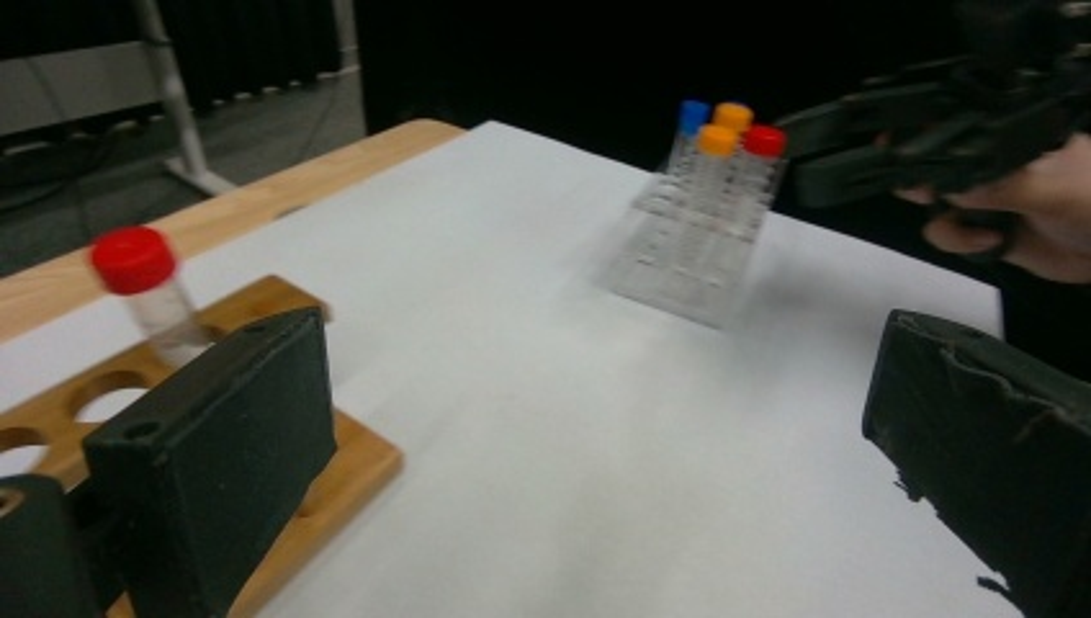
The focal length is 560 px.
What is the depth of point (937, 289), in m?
0.44
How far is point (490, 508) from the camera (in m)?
0.26
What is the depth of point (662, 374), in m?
0.34
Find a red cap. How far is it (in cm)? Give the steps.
Position in the image: (135, 263)
Opposite edges: (115, 230), (150, 288)
Apparent size = sqrt((150 - 115)**2 + (288 - 230)**2) = 68 px
Real size ~ 2.1 cm
Distance = focal length * real size / apparent size = 560 * 2.1 / 68 = 17.3 cm
